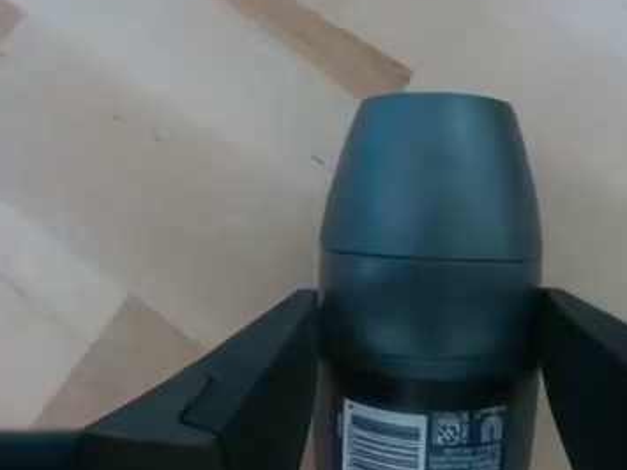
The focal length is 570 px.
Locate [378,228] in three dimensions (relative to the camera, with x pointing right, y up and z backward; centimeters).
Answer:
(1.1, 0.1, -9.8)

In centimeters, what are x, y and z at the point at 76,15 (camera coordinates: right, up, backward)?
(-6.0, 5.7, -15.2)

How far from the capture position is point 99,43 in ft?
0.49

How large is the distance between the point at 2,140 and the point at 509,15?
5.09 inches

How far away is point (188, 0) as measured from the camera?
14.9cm

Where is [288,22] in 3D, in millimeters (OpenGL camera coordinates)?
(-6, 54, -145)

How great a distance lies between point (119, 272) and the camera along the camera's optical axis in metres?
0.14

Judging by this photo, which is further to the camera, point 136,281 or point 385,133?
point 136,281

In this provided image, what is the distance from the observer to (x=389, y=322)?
9.5 centimetres

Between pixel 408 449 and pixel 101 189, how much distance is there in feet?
0.31

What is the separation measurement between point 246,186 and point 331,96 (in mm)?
30

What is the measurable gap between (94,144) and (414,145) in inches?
3.32

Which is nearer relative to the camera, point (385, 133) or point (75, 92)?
point (385, 133)

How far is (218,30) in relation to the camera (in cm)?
14.7

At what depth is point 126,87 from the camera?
14.7cm

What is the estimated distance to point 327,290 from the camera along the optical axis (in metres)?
0.10

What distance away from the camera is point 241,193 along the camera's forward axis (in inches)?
5.45

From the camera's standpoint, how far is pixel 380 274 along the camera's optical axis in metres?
0.10

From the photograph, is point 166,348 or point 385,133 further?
point 166,348

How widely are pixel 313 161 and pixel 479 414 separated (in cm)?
7.0
